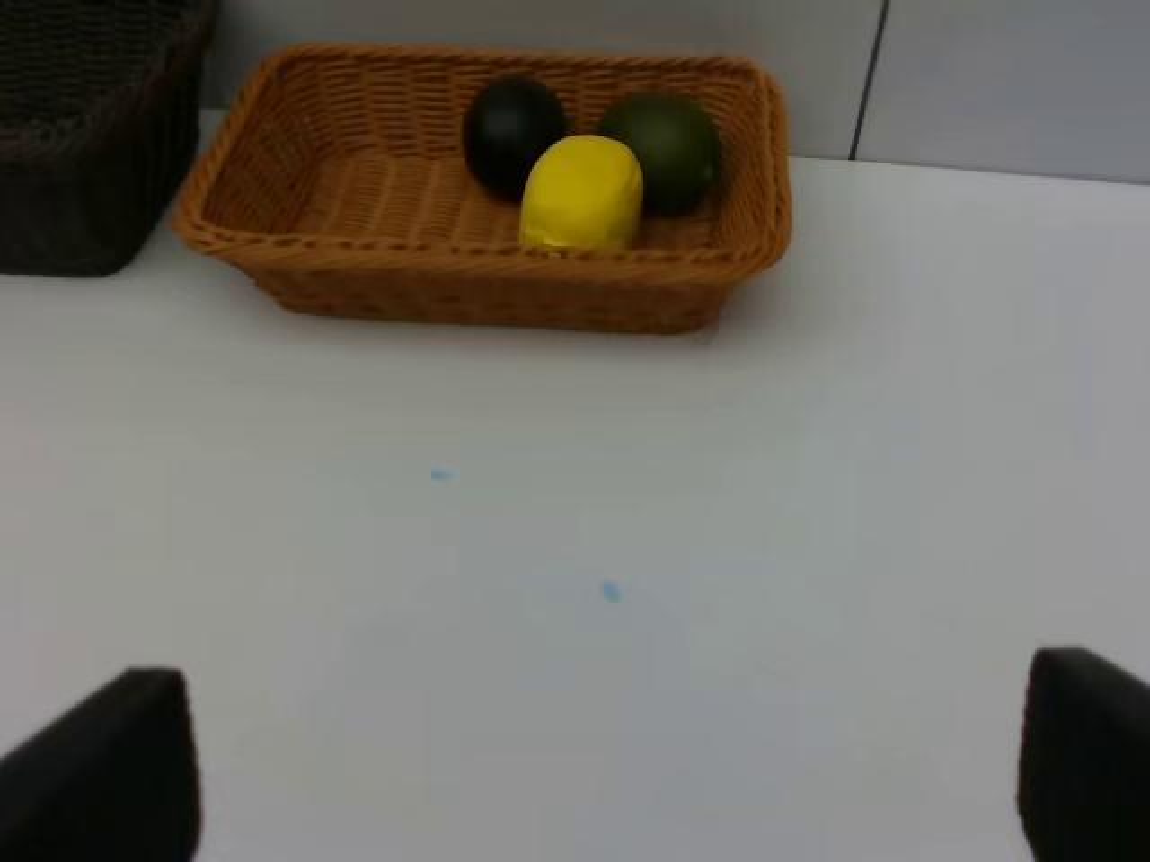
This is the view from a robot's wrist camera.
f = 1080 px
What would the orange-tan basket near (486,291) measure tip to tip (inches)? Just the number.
11.5

